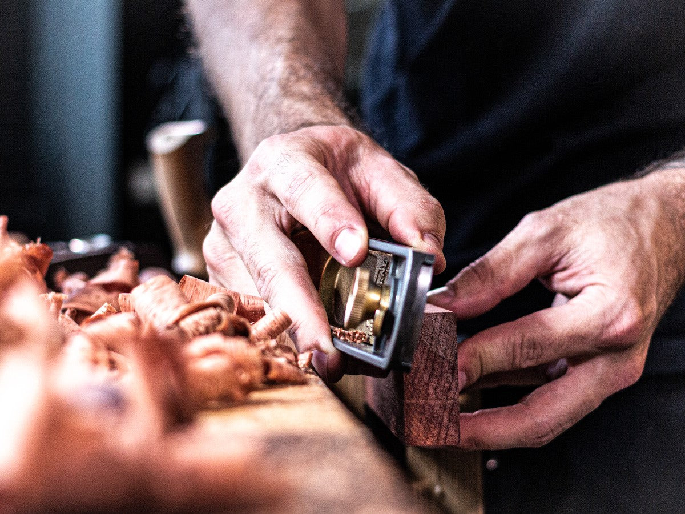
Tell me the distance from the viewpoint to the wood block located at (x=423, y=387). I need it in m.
0.36 meters.
